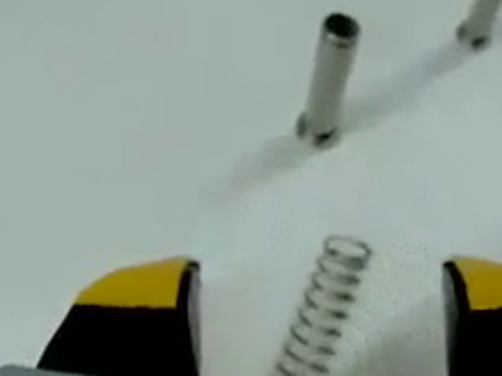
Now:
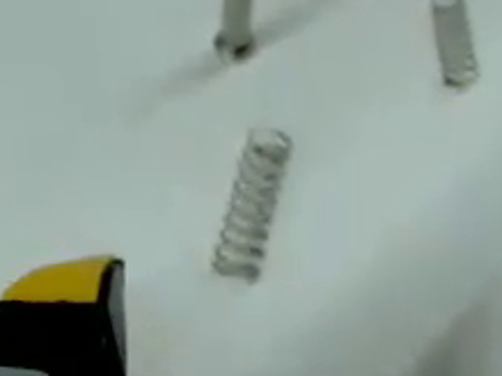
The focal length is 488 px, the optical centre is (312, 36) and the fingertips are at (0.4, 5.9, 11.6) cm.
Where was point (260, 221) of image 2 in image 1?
[328, 335]
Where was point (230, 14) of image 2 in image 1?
[316, 100]
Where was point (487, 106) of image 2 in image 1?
out of view
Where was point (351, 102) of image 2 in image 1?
[439, 203]
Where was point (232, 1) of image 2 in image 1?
[320, 87]
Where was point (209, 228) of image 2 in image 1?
[273, 336]
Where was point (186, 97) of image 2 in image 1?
[261, 183]
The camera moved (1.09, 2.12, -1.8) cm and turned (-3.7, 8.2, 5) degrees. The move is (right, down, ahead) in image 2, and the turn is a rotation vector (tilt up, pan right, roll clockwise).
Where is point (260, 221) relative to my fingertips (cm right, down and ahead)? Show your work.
Same point in image 1: (328, 335)
Lens distortion: too large to triangulate
Depth by eye: about 15.8 cm
Right of the camera: about -1.8 cm
Down from the camera: about 6.3 cm
Offset = (right, down, depth) - fingertips = (-1.8, 6.3, 15.8) - (0.4, 5.9, 11.6) = (-2.2, 0.4, 4.2) cm
Between the fingers? no
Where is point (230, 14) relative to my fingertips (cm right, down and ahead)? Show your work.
Same point in image 1: (316, 100)
Lens distortion: small
With the camera's turn undone = (316, 100) rotated by (3.7, -8.2, -5) degrees = (250, 71)
Disparity in y = 71 - 14 = 57 px
Pixels from centre = 71 - 36 = 35 px
Depth = (focal length * move down - pixels from centre * move ahead) / disparity = (488 * 2.12 - 35 * (-1.8)) / 57 = (1034.56 - (-63)) / 57 = 1097.56 / 57 = 19.3 cm
Right of the camera = (x - centre x) * depth / focal length = (230 - 312) * 19.3 / 488 = -3.2 cm
Down from the camera = (y - centre y) * depth / focal length = (14 - 36) * 19.3 / 488 = -0.9 cm
Offset = (right, down, depth) - fingertips = (-3.2, -0.9, 19.3) - (0.4, 5.9, 11.6) = (-3.6, -6.8, 7.7) cm
Between the fingers? no
